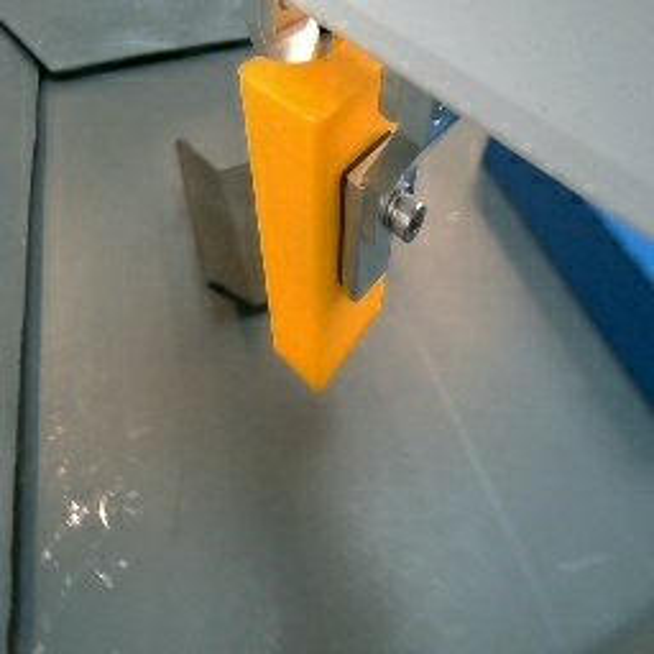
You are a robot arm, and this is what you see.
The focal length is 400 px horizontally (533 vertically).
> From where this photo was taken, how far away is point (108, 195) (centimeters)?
33.5 cm from the camera.
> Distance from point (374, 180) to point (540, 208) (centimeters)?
25.5 cm
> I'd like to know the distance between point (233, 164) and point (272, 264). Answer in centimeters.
It's about 23.0 cm.
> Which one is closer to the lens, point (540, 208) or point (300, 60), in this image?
Point (300, 60), it seems.
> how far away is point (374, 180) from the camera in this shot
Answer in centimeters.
That's 11.8 cm.
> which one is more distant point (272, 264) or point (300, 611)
The farther one is point (300, 611).
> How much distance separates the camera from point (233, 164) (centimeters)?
Roughly 35.8 cm.
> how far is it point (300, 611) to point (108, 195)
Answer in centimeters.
28.9 cm or so.
